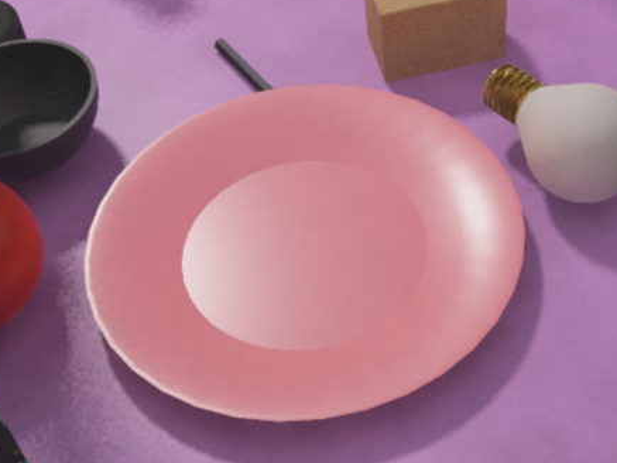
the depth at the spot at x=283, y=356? ~50.4 centimetres
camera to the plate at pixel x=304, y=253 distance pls ~54.5 centimetres
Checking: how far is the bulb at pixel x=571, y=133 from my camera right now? ~51.4 centimetres
